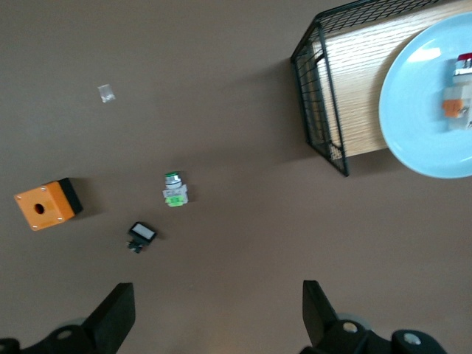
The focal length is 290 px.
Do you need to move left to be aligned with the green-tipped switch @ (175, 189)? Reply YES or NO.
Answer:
YES
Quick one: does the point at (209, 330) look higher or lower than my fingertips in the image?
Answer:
Lower
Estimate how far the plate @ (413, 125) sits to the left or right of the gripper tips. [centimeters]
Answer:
22.9 cm to the right
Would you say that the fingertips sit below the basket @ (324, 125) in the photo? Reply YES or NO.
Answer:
YES
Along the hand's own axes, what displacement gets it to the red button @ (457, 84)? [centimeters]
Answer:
26.3 cm to the right, 15.8 cm up and 17.8 cm forward
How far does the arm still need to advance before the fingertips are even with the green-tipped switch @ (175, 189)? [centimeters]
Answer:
Roughly 38.6 cm
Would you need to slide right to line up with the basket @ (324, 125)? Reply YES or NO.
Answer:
YES
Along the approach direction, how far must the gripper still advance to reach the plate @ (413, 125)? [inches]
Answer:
Roughly 7.9 in
